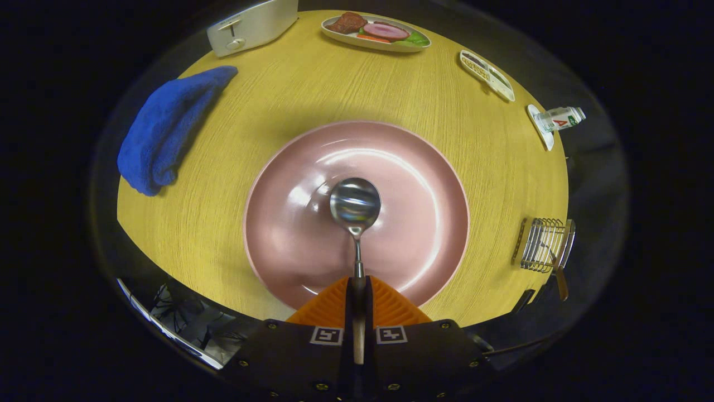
depth of the shiny steel spoon
0.139 metres

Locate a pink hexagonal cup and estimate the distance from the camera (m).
not visible

Could you work out the distance between the spot at [480, 132] and the spot at [287, 263]?
0.323 metres

